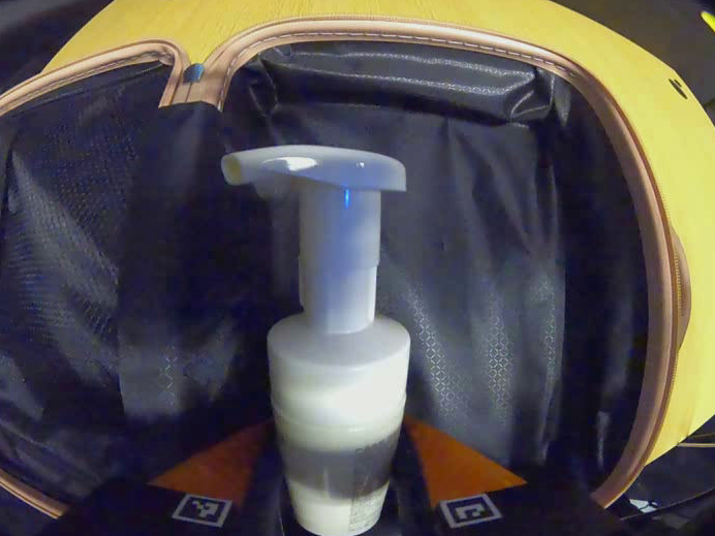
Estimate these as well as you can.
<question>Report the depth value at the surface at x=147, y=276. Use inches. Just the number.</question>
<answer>4.4</answer>
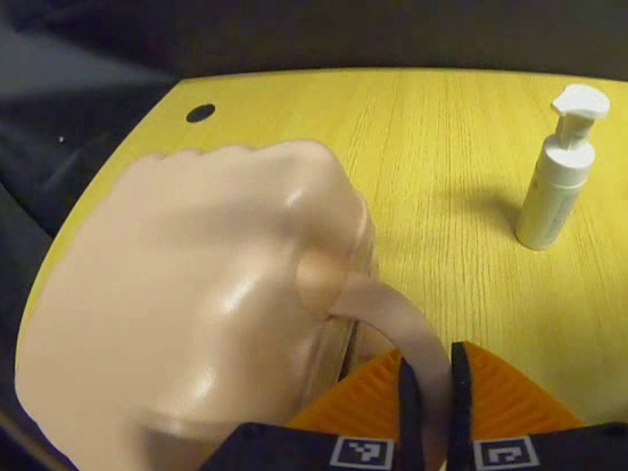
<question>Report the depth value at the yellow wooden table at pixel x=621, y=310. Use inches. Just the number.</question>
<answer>9.9</answer>
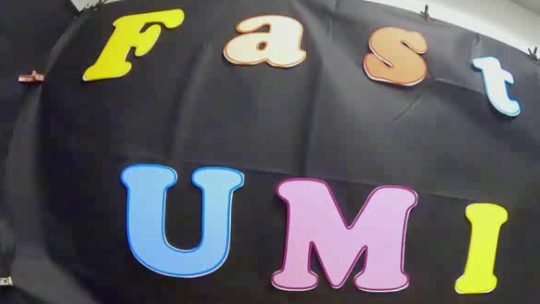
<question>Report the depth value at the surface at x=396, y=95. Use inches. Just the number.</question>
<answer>30.8</answer>
